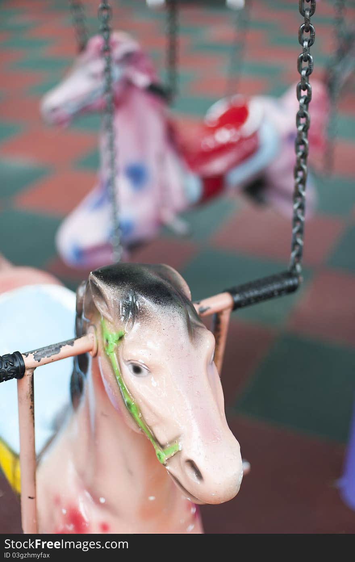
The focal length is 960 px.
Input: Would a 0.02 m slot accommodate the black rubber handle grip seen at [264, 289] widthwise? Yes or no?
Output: no
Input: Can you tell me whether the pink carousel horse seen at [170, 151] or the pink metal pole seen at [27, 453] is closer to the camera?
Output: the pink metal pole
